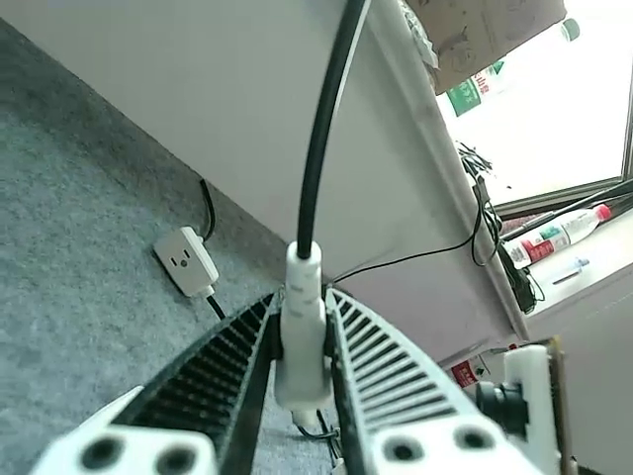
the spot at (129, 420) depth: 3.1 inches
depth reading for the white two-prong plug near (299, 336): 4.8 inches
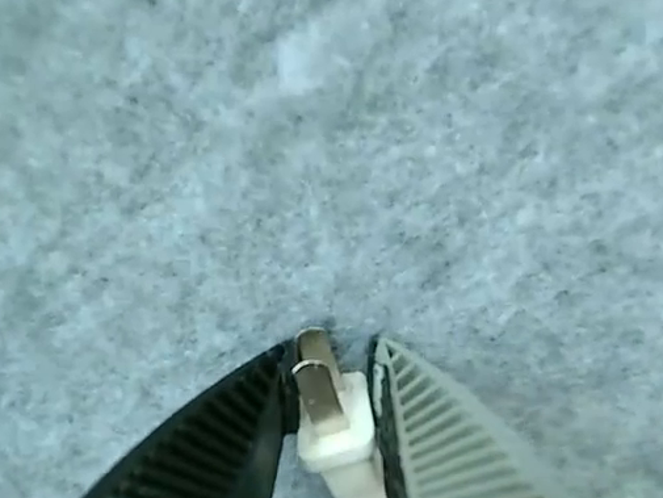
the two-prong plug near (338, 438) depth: 4.3 inches
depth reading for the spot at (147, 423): 4.9 inches
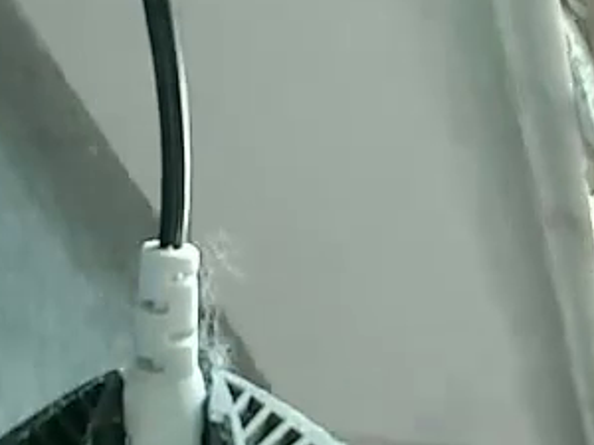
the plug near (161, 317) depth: 4.9 inches
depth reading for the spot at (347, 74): 20.9 inches
